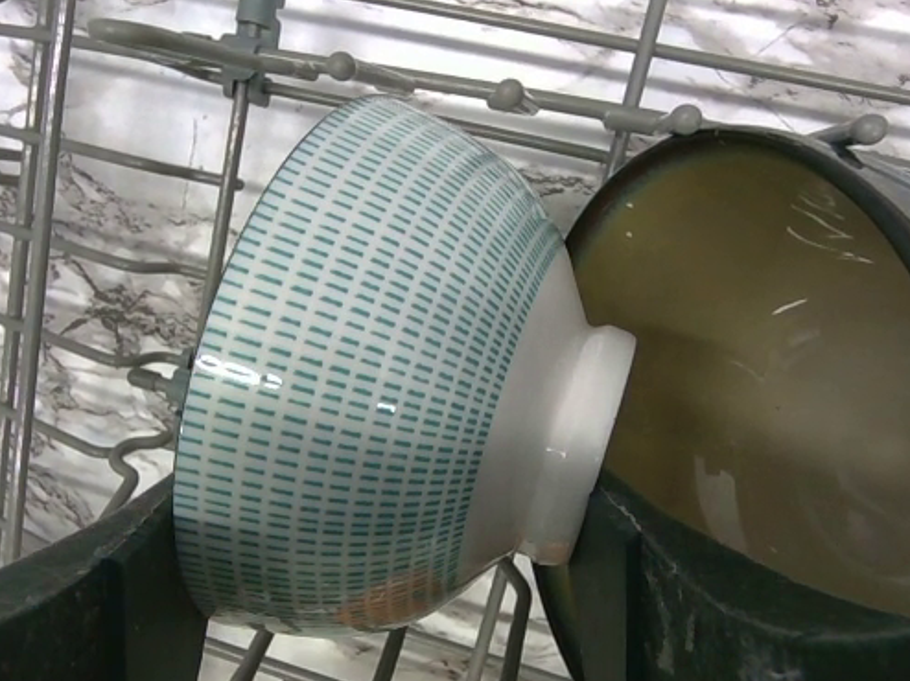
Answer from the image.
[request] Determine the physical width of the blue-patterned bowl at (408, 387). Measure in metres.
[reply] roughly 0.069 metres
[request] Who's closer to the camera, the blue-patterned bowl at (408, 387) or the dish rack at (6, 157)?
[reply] the blue-patterned bowl
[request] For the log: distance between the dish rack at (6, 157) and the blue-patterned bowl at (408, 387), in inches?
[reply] roughly 8.8 inches
